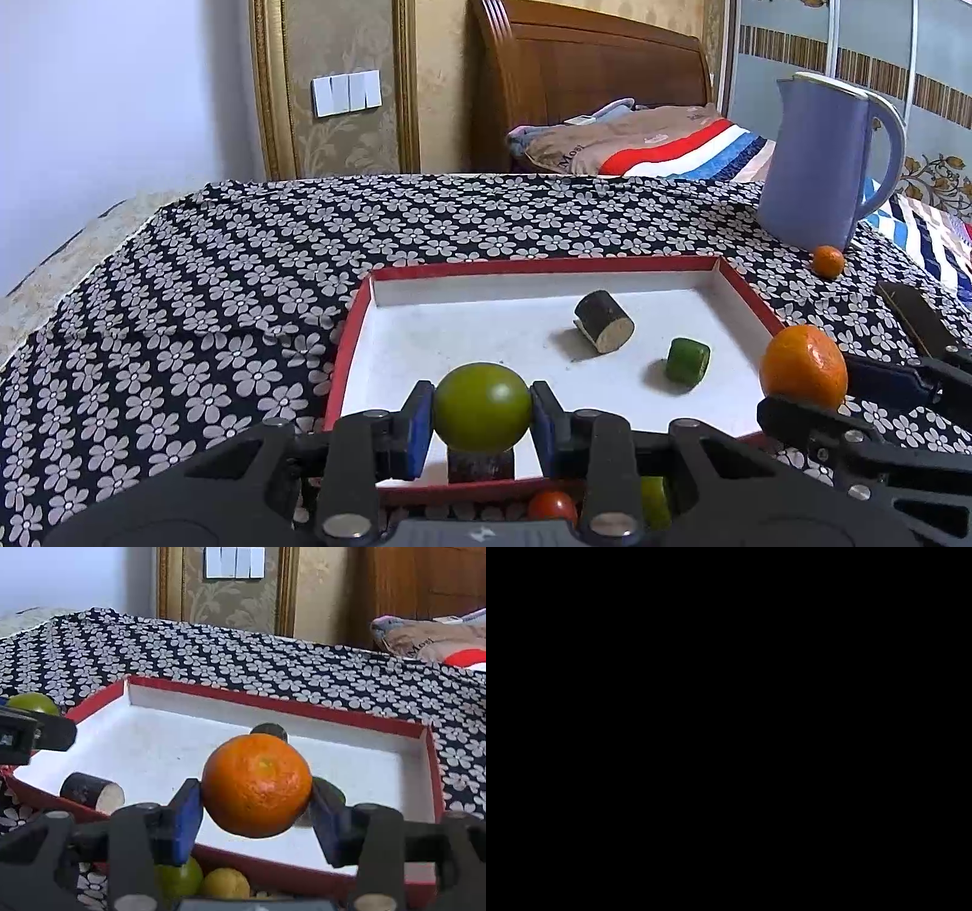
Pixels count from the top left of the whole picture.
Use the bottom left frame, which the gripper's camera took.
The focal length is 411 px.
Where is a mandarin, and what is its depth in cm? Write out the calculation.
Pixel: (257, 787)
Opposite edges: (224, 742), (288, 830)
Apparent span = √((288 − 224)² + (830 − 742)²) = 109 px
Real span ≈ 3.7 cm
Distance = focal length × real span ÷ apparent span = 411 × 3.7 ÷ 109 = 14.0 cm
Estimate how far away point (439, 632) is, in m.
1.148
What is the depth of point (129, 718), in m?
0.414
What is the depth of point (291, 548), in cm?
115.7
